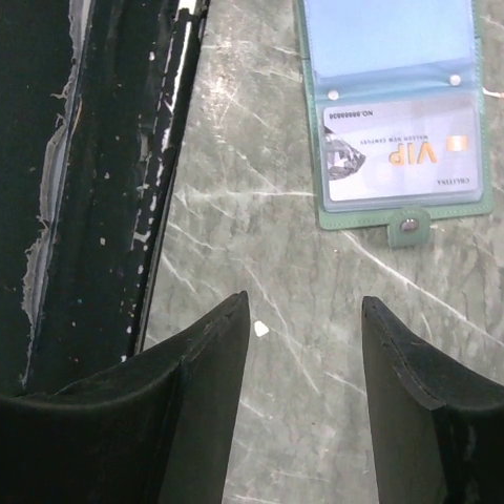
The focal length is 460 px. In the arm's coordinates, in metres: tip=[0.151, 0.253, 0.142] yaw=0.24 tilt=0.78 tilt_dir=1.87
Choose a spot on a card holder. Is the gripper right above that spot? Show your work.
Card holder: at (391, 49)
Going straight down, the gripper lands at: (323, 261)
Offset right in the image ≈ 0.038 m
Offset up in the image ≈ 0.123 m
Image right, in the arm's axes = (cos(yaw), sin(yaw)) = (cos(0.24), sin(0.24)) = (0.971, 0.238)
Image up, in the arm's axes = (-sin(yaw), cos(yaw)) = (-0.238, 0.971)
Move = offset right × image right + offset up × image up = 0.038 × (0.971, 0.238) + 0.123 × (-0.238, 0.971) = (0.008, 0.128) m
New position = tip + move = (0.151, 0.253) + (0.008, 0.128) = (0.159, 0.381) m
Length of the move = √(0.008² + 0.128²) = 0.128 m
Lined up (within 0.02 m)? 0.128 ≥ 0.02, so no
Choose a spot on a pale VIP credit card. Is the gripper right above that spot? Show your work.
Pale VIP credit card: at (399, 144)
Going straight down, the gripper lands at: (323, 261)
Offset right in the image ≈ 0.044 m
Offset up in the image ≈ 0.070 m
Image right, in the arm's axes = (cos(yaw), sin(yaw)) = (cos(0.24), sin(0.24)) = (0.971, 0.238)
Image up, in the arm's axes = (-sin(yaw), cos(yaw)) = (-0.238, 0.971)
Move = offset right × image right + offset up × image up = 0.044 × (0.971, 0.238) + 0.070 × (-0.238, 0.971) = (0.026, 0.078) m
New position = tip + move = (0.151, 0.253) + (0.026, 0.078) = (0.177, 0.331) m
Length of the move = √(0.026² + 0.078²) = 0.082 m
Lined up (within 0.02 m)? 0.082 ≥ 0.02, so no
